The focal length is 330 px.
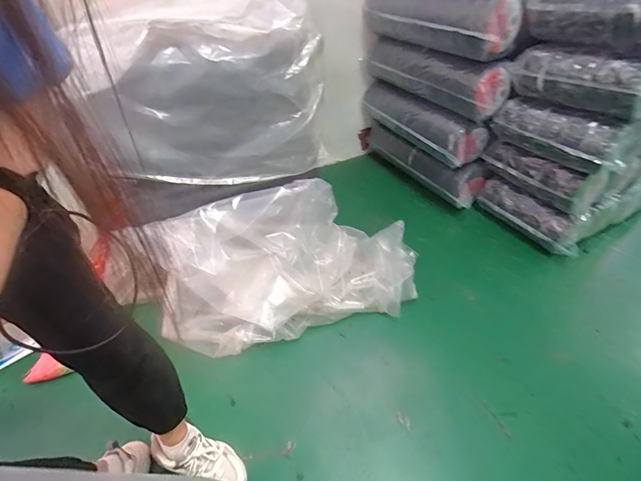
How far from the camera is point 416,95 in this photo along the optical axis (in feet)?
4.58

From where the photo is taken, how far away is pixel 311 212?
3.746ft

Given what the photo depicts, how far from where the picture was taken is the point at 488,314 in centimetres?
107.4

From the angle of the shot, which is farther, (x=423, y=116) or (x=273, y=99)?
(x=423, y=116)

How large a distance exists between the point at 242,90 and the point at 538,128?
97.3cm

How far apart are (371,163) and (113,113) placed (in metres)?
1.21

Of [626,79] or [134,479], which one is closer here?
[134,479]

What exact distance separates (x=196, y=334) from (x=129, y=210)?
0.48 meters

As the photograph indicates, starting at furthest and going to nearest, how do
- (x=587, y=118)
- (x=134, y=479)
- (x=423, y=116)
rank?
1. (x=423, y=116)
2. (x=587, y=118)
3. (x=134, y=479)

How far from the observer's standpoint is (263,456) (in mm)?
798

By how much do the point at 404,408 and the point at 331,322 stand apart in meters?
0.32

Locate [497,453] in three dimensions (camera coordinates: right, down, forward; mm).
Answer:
(419, 504, 774)

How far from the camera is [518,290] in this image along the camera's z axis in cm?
115.1

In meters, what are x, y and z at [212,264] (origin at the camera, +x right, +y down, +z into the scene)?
(-0.340, 0.074, 1.027)

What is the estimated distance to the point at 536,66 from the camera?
1007 mm

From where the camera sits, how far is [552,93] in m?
1.01

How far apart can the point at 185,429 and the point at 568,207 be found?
52.38 inches

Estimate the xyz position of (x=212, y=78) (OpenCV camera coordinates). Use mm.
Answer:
(-346, -518, 1045)

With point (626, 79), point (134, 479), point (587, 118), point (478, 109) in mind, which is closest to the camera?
point (134, 479)

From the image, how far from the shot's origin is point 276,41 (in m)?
1.08

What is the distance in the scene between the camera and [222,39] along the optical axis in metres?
1.04

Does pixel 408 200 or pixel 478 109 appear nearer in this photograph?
pixel 478 109

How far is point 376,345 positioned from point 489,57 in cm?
99.7
